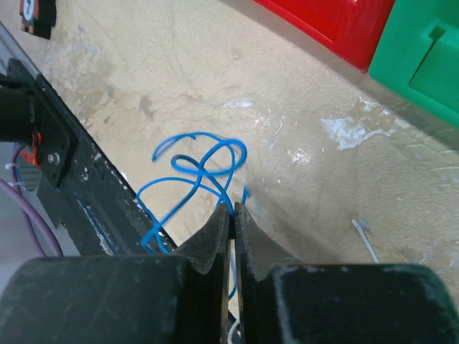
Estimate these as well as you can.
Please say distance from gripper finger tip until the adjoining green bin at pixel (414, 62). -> 10.0 centimetres
